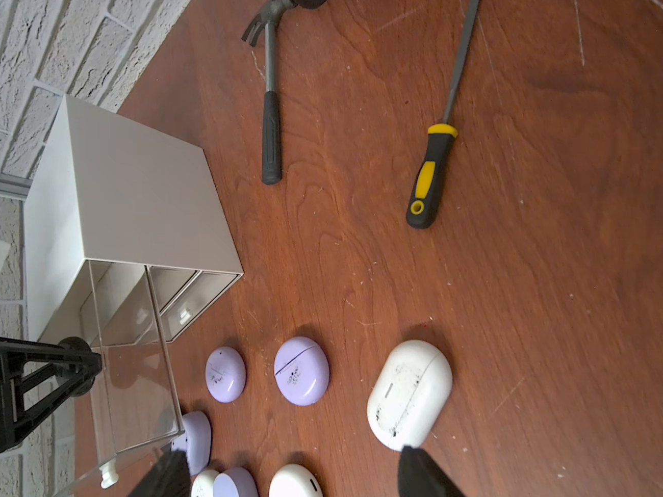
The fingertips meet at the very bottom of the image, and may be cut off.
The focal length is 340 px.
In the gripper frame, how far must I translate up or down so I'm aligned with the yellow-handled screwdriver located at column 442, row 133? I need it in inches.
Up by 2.6 inches
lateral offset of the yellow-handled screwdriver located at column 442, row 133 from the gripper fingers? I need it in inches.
Right by 3.5 inches
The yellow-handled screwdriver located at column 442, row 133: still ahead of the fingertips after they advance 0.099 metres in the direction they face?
Yes
